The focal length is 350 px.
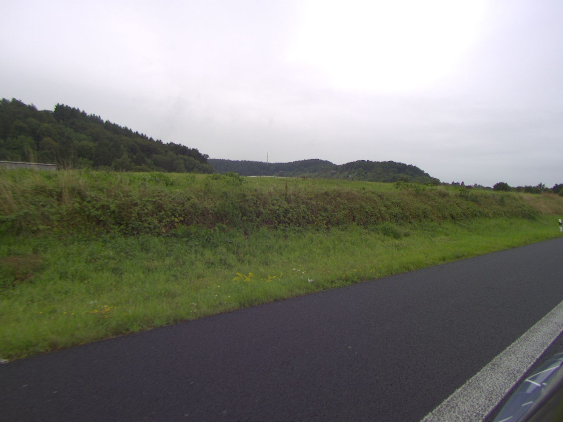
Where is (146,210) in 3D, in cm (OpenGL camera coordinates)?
(-365, 1, -922)

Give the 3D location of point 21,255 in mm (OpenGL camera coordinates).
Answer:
(-5044, -828, -6435)

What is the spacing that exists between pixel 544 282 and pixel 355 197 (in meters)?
9.83

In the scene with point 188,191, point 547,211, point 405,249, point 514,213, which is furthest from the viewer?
point 547,211

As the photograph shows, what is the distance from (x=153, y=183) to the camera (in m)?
11.9

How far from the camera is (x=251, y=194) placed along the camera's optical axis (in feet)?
41.7

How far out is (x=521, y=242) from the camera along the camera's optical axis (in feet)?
56.0

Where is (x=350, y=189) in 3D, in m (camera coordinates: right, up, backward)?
(3.99, 1.25, -20.80)

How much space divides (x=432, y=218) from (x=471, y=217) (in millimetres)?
6231

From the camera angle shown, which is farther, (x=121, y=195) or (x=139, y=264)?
(x=121, y=195)

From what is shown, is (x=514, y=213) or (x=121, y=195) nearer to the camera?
(x=121, y=195)

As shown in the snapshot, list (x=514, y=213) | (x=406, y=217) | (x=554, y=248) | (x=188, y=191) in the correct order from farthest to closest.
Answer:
(x=514, y=213)
(x=406, y=217)
(x=554, y=248)
(x=188, y=191)

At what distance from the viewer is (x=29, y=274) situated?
5912 millimetres

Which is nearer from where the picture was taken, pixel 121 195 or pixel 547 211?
pixel 121 195

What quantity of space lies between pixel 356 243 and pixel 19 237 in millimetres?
10412

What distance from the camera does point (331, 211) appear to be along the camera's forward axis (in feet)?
49.2

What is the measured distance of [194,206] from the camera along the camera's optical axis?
1037 cm

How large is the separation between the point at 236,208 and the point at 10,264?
6.64 metres

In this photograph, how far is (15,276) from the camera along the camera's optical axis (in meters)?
5.87

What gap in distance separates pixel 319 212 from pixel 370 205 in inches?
150

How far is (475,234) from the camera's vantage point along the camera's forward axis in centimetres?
2045

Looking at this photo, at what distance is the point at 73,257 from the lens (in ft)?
22.8

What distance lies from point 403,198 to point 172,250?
1535 cm
